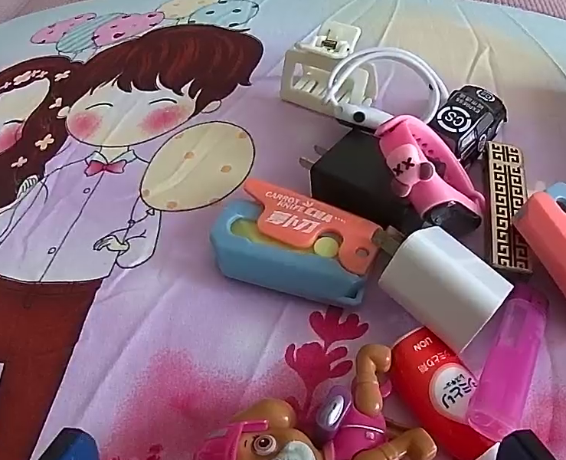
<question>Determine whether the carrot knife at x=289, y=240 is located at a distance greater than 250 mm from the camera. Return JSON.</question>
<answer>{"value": false}</answer>
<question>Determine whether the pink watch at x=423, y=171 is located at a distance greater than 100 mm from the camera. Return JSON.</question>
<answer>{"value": true}</answer>
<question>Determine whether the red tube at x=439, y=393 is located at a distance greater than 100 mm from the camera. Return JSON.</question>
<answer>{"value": true}</answer>
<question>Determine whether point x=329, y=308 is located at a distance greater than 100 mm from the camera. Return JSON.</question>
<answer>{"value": true}</answer>
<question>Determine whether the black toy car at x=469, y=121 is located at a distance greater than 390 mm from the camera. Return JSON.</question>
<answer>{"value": false}</answer>
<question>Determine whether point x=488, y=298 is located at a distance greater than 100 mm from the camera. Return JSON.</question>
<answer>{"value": true}</answer>
